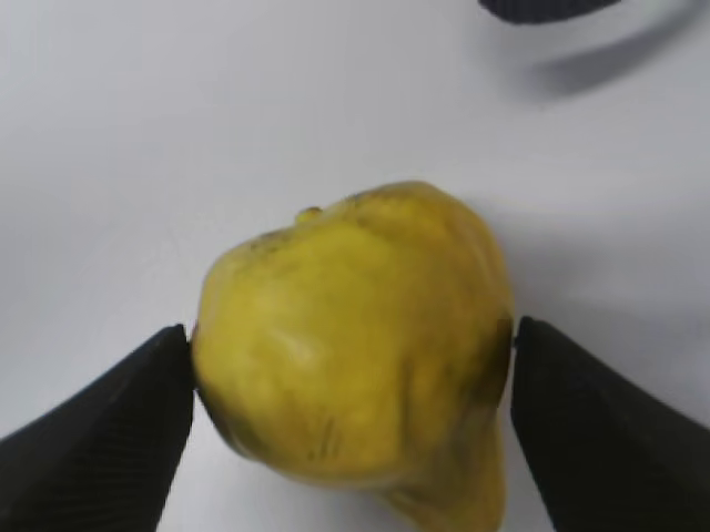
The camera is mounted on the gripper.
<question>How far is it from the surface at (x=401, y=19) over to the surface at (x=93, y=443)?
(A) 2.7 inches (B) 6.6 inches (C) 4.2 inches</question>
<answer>(B)</answer>
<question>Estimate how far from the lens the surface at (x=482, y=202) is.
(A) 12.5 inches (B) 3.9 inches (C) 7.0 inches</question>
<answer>(C)</answer>
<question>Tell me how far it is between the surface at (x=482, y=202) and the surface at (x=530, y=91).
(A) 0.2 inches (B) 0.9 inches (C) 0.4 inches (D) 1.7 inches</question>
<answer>(D)</answer>
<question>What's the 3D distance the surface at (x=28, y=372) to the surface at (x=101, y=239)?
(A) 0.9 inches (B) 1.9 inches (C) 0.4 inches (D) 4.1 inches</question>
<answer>(B)</answer>
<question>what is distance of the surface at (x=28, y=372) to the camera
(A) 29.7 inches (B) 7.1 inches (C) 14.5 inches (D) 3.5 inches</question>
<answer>(B)</answer>
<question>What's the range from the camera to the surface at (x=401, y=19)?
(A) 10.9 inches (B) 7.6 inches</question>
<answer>(B)</answer>
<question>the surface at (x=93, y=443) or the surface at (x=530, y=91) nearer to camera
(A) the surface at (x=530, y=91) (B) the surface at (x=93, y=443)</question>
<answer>(B)</answer>
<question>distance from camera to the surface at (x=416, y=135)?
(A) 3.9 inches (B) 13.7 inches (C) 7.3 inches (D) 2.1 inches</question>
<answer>(C)</answer>
